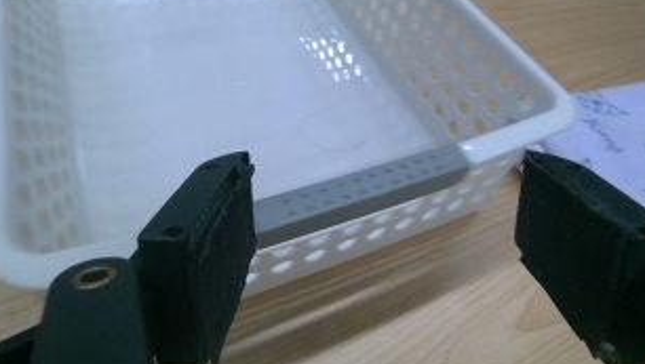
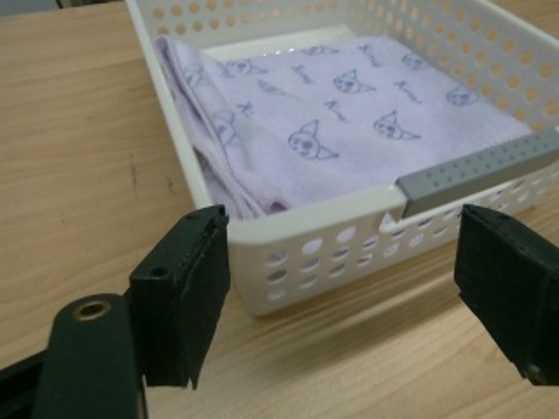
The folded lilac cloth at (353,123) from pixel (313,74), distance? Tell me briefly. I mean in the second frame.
The estimated distance from pixel (313,74) to the folded lilac cloth at (353,123) is 0.06m.
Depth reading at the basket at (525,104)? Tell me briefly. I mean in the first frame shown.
The basket at (525,104) is at a depth of 0.20m.
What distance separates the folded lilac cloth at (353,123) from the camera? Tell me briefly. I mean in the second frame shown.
From where the picture was taken, the folded lilac cloth at (353,123) is about 0.24m away.
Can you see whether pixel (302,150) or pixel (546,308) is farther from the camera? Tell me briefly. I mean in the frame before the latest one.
Of pixel (302,150) and pixel (546,308), the camera is farther from pixel (302,150).
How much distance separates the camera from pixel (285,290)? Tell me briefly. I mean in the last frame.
Along the camera's viewing axis, pixel (285,290) is 0.17m out.
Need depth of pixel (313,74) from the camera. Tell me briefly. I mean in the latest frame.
Measured from the camera, pixel (313,74) is 0.28m away.
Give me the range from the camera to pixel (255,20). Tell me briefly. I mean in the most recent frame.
Pixel (255,20) sits 0.35m from the camera.
